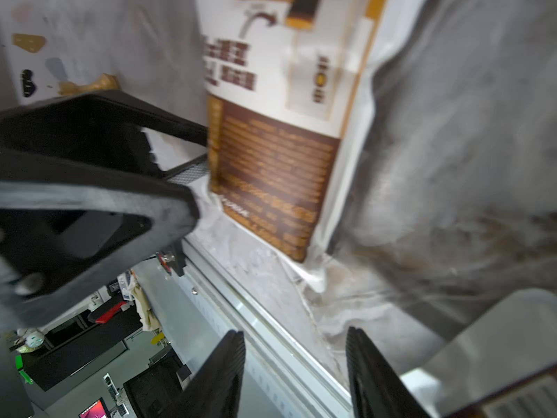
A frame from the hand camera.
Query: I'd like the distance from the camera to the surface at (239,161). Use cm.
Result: Approx. 9.9 centimetres
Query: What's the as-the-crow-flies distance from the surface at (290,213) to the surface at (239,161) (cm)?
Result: Approx. 2.9 centimetres
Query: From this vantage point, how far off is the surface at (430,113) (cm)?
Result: Approx. 6.8 centimetres
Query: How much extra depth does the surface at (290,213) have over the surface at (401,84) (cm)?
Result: Approx. 2.2 centimetres
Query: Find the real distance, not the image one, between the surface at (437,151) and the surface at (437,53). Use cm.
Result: Approx. 2.6 centimetres
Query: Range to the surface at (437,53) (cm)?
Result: Approx. 6.2 centimetres
